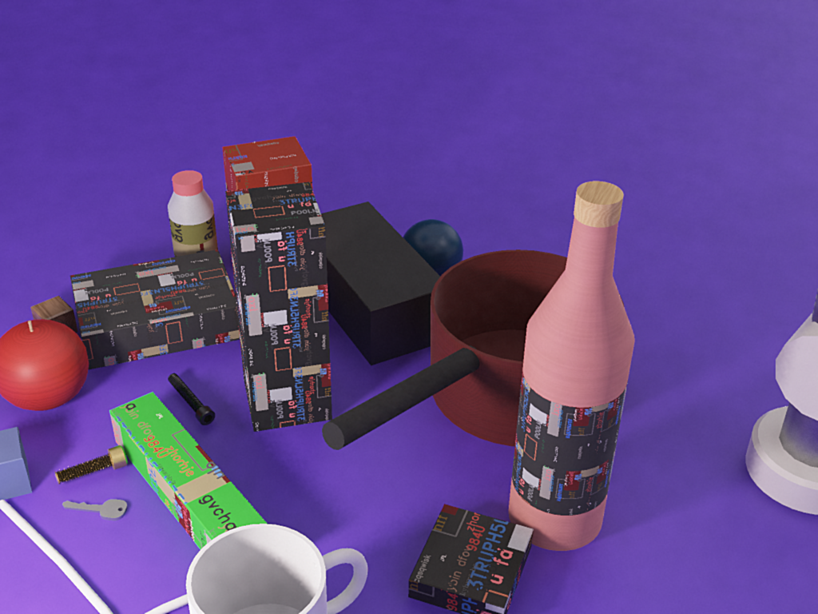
the ball at pixel 436,244/the key at pixel 104,509 closer to camera: the key
greater camera distance (the point at 567,271, the point at 184,288): the point at 184,288
nearer item, the point at 178,274 vs the point at 95,59: the point at 178,274
d(the point at 184,288, the key at pixel 104,509): 0.258m
the bottle at pixel 191,215 depth from viewpoint: 1.099m
the point at 180,245 camera distance: 1.122m
